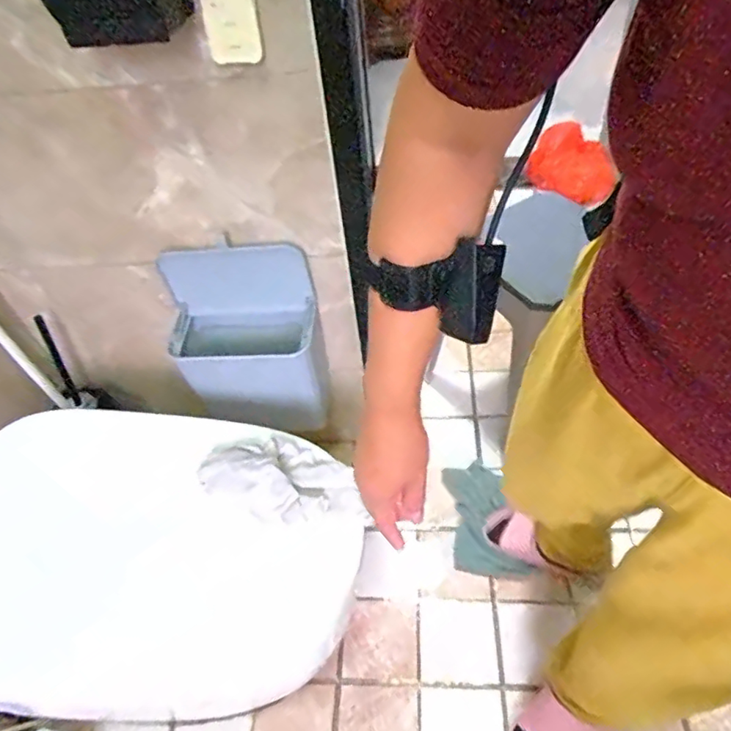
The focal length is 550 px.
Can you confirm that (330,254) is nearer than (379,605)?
Yes

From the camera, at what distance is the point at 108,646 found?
0.83 m

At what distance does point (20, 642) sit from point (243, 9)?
0.91 m

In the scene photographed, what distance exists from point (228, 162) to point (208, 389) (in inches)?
15.95

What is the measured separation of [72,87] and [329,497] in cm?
66.2

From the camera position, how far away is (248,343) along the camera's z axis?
39.30 inches

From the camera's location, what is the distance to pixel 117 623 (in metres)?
0.84

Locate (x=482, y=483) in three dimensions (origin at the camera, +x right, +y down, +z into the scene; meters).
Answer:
(0.264, 0.265, 1.237)

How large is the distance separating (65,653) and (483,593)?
0.73 m

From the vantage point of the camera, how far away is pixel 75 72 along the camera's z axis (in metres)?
0.72

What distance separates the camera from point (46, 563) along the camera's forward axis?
0.82m

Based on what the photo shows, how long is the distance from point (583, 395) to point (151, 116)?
73.2cm

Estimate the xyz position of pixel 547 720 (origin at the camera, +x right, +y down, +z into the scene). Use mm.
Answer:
(302, 591, 914)

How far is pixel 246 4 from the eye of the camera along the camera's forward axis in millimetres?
668

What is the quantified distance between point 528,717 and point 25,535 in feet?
2.80

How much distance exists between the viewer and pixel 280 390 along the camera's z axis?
43.35 inches

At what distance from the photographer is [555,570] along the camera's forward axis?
1.09 m

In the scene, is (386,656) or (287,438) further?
(386,656)

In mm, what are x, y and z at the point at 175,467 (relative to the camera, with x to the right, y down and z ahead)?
(-307, 165, 889)

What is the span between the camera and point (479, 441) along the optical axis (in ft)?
4.32

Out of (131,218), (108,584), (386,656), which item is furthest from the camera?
(386,656)

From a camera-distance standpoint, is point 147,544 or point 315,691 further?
point 315,691

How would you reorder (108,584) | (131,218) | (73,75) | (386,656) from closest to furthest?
(73,75) → (108,584) → (131,218) → (386,656)
